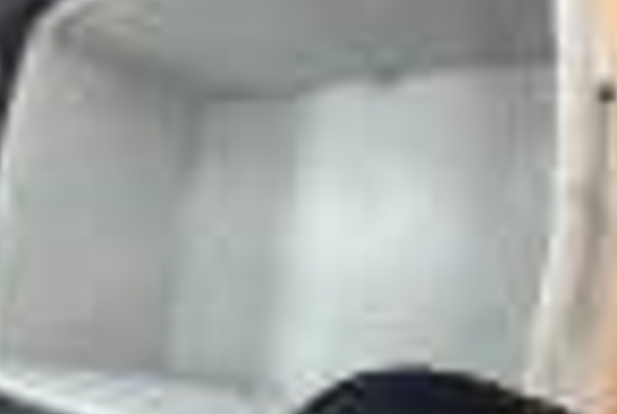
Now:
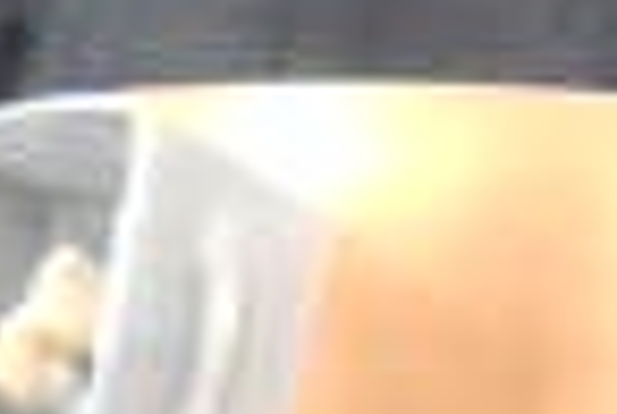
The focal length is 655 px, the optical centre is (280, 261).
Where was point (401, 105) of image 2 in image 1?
out of view
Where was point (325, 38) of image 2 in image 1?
out of view
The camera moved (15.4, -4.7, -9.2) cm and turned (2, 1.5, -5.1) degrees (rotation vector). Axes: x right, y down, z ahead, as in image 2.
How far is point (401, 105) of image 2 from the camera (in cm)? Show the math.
In image 1: out of view, so can't triangulate
Depth by eye ≈ 43.4 cm
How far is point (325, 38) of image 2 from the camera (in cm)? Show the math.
In image 1: out of view, so can't triangulate
Depth by eye ≈ 151.3 cm
